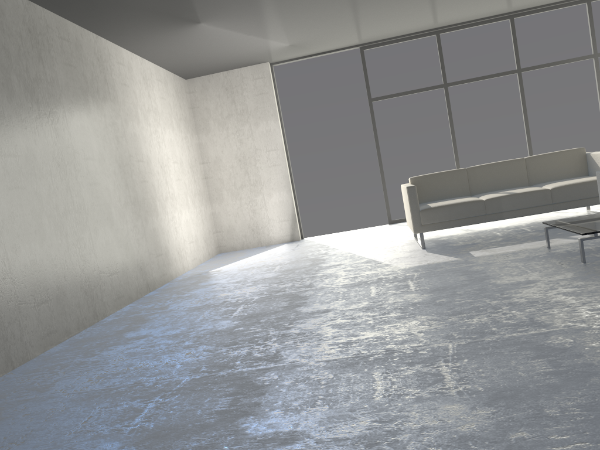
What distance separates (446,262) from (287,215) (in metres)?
3.59

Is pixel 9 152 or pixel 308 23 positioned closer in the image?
pixel 9 152

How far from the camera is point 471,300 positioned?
112 inches

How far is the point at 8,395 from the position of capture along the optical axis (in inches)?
104

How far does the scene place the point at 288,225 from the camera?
288 inches

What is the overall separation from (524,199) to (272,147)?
365 centimetres

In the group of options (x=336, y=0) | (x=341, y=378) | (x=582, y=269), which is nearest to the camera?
(x=341, y=378)

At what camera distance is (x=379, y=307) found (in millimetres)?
3048

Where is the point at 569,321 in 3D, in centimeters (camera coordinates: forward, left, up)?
(227, -117, -42)

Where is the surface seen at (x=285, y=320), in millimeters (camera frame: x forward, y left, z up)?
(3141, 90, -576)

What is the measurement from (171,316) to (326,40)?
4254mm

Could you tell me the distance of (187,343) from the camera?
3021 mm

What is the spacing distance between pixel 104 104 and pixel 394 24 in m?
3.61

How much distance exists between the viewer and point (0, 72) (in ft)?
11.3

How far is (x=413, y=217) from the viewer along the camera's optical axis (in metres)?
4.75

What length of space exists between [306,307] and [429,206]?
1.94 m

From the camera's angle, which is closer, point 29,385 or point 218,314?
point 29,385

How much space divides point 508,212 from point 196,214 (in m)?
3.88

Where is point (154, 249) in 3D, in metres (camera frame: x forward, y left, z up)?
(5.36, 1.50, -0.26)

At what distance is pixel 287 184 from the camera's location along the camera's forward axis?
7.26 metres

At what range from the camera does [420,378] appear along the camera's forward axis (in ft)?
6.38

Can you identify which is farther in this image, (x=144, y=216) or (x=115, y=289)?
(x=144, y=216)

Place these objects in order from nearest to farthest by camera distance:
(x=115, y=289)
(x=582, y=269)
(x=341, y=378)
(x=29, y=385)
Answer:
(x=341, y=378), (x=29, y=385), (x=582, y=269), (x=115, y=289)
